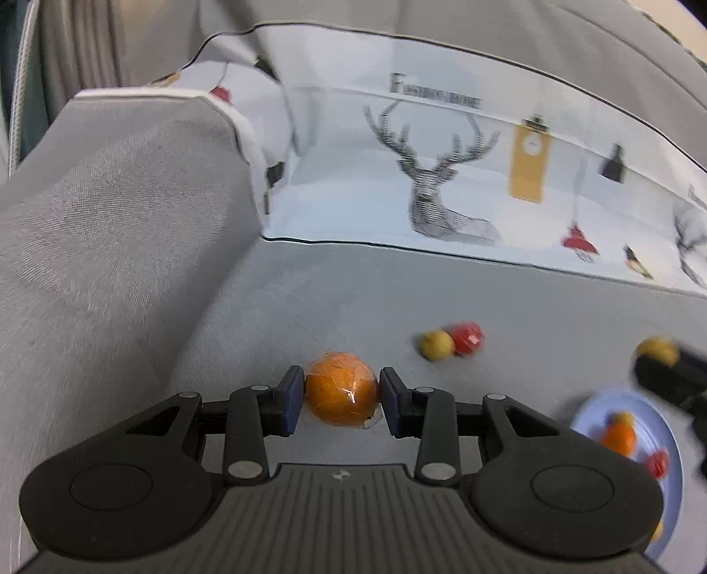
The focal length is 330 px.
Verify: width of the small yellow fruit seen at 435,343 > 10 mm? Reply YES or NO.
YES
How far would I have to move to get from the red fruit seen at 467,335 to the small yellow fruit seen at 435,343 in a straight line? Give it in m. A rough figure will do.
0.03 m
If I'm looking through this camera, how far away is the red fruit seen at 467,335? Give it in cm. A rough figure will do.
27 cm
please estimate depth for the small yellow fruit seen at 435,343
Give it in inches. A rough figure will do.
11 in
